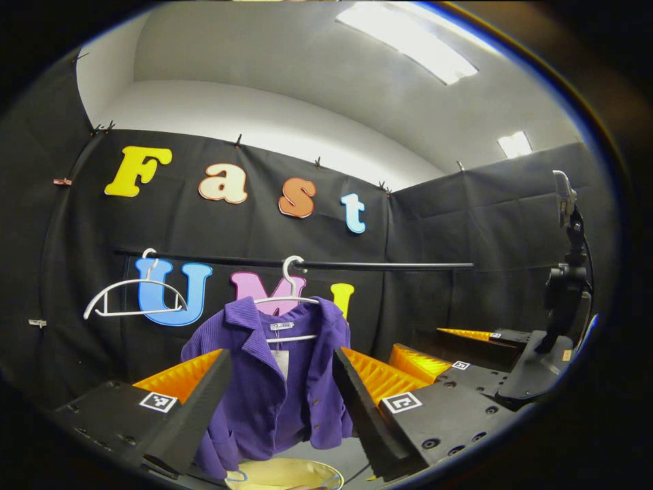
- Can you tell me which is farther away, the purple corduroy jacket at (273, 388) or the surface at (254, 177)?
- The surface at (254, 177)
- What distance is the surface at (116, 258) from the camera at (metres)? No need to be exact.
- 0.56 metres
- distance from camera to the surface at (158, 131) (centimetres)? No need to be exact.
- 75 centimetres
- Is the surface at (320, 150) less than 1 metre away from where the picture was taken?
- No
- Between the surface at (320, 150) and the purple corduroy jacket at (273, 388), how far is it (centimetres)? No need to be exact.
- 189 centimetres
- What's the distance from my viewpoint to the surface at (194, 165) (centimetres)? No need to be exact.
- 83 centimetres
